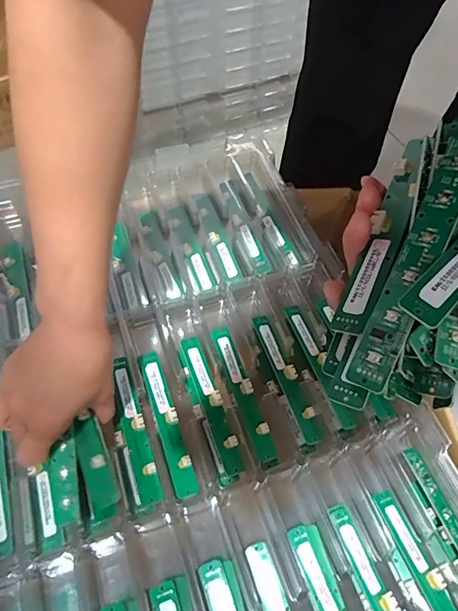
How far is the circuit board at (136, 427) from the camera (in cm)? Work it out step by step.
Endpoints: (114, 362), (150, 507)
Physical span ≈ 13.6 cm
Span in pixels = √((150 − 114)² + (507 − 362)²) = 149 px
Focal length ≈ 430 px
Depth = focal length × physical span ÷ span in pixels = 430 × 13.6 ÷ 149 = 39.2 cm
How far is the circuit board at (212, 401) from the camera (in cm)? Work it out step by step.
Endpoints: (186, 339), (237, 479)
Physical span ≈ 14.2 cm
Span in pixels = √((237 − 186)² + (479 − 339)²) = 149 px
Depth = focal length × physical span ÷ span in pixels = 430 × 14.2 ÷ 149 = 41.0 cm
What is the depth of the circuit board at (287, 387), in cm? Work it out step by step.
Endpoints: (260, 316), (318, 443)
Physical span ≈ 13.9 cm
Span in pixels = √((318 − 260)² + (443 − 316)²) = 140 px
Depth = focal length × physical span ÷ span in pixels = 430 × 13.9 ÷ 140 = 42.7 cm
